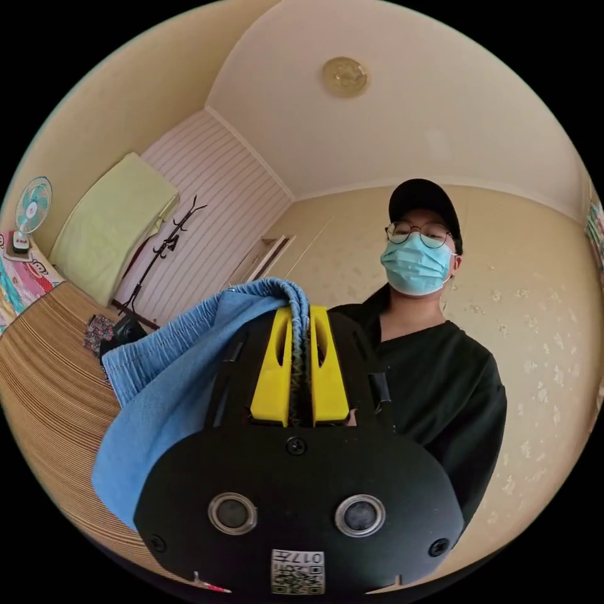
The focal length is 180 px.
Q1. The spot at pixel (447, 246) is how far from the camera, in meters?
A1. 0.254

Q2. So how far away from us is the spot at pixel (415, 253) in this picture, in meters?
A2. 0.274

Q3. Give the depth of the spot at pixel (448, 238) relative to the camera. Measure in meters.
A3. 0.256

